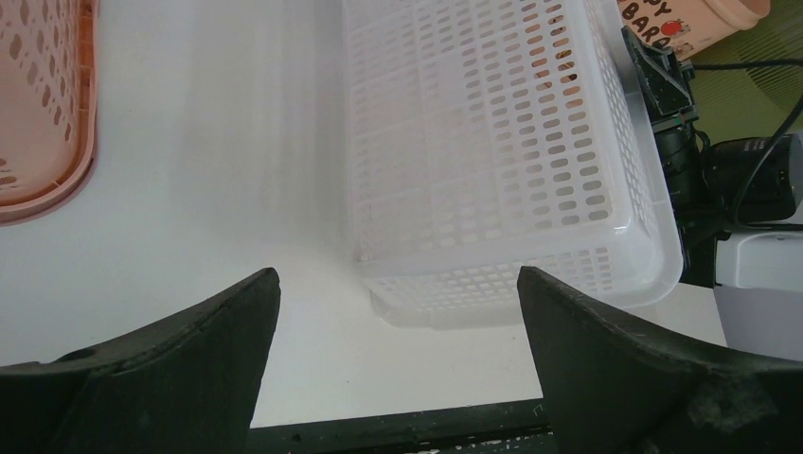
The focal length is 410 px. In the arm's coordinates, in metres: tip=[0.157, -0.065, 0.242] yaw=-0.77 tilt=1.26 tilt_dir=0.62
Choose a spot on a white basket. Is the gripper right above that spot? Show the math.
White basket: pixel (492, 142)
Going straight down, the gripper lands at: (263, 329)
Gap right in the image ≈ 0.099 m
Gap up in the image ≈ 0.112 m
Image right, in the arm's axes = (cos(yaw), sin(yaw)) = (cos(-0.77), sin(-0.77)) = (0.718, -0.696)
Image up, in the arm's axes = (-sin(yaw), cos(yaw)) = (0.696, 0.718)
Move = gap right * image right + gap up * image up = 0.099 * (0.718, -0.696) + 0.112 * (0.696, 0.718) = (0.149, 0.012) m
Target = tip + move = (0.157, -0.065) + (0.149, 0.012) = (0.306, -0.053) m
Distance to move = sqrt(0.149^2 + 0.012^2) = 0.149 m
Lined up (within 0.02 m)? 0.149 >= 0.02, so no
